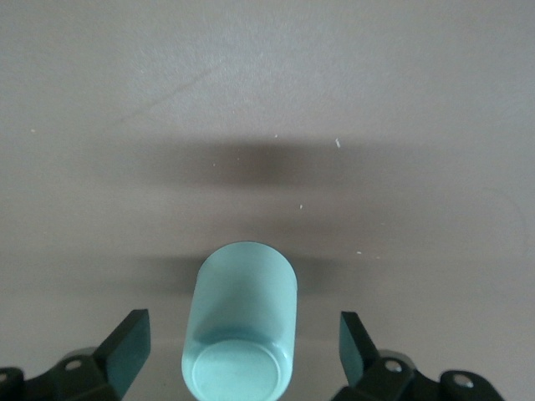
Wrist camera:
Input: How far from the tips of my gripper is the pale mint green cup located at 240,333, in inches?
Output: Roughly 0.5 in
